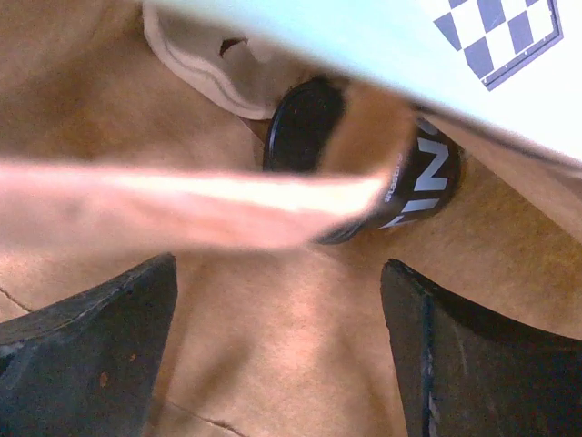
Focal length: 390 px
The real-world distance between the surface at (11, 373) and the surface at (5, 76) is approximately 22.4 centimeters.
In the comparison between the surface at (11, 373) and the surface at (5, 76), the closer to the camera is the surface at (11, 373).
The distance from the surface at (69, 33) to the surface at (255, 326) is 23.6 centimeters.
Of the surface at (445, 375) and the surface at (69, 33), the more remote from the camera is the surface at (69, 33).
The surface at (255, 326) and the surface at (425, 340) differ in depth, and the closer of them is the surface at (425, 340).
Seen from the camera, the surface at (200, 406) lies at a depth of 29.5 centimeters.
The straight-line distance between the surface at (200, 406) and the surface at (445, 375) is 25.8 centimeters.
